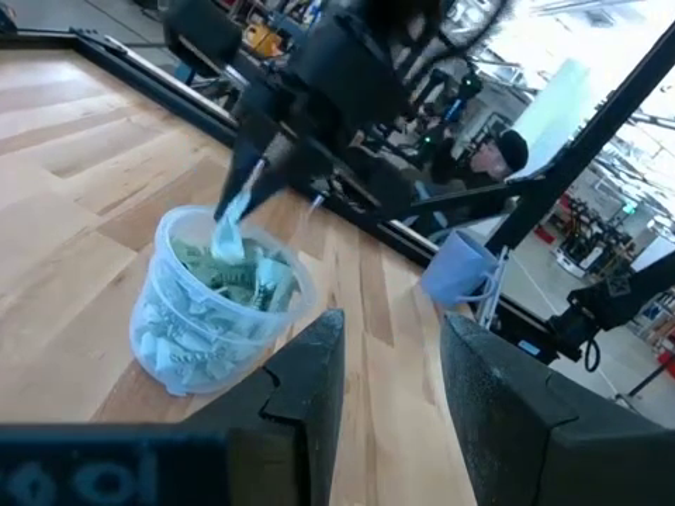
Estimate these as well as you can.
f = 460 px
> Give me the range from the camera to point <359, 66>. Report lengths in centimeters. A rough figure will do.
The z-distance from the camera to point <359, 66> is 25 cm.
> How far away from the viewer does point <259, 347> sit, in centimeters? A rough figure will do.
The distance between the lens and point <259, 347> is 28 cm.
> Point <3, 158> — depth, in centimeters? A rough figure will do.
From where the picture was taken, point <3, 158> is about 38 cm away.
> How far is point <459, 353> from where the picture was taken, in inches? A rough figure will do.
From the viewpoint of this photo, point <459, 353> is 4 in away.
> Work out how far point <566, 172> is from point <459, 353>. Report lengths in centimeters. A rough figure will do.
The actual distance between point <566, 172> and point <459, 353> is close to 73 cm.
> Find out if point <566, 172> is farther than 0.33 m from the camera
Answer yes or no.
yes
